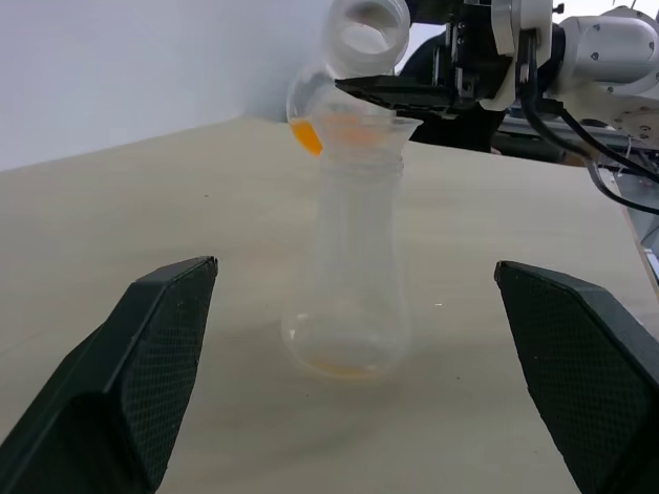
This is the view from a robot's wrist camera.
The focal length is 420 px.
Please compare the surface at (535,351) and the surface at (432,79) and say which is nearer to the camera.
The surface at (535,351).
Please compare the surface at (575,455) and the surface at (601,156) and say which is nearer to the camera.
The surface at (575,455).
Please compare the surface at (516,299) and the surface at (145,480) and say which is nearer to the camera.
The surface at (145,480).
need distance the surface at (145,480) to the surface at (516,299)
Around 3 inches.
Camera distance of the surface at (396,107)?
Around 11 inches.
How much is the distance from the surface at (432,79) to the surface at (396,107)?
Around 1 inch.
How much distance lies between the surface at (601,156) and the surface at (535,351), point to point?
Around 11 inches.
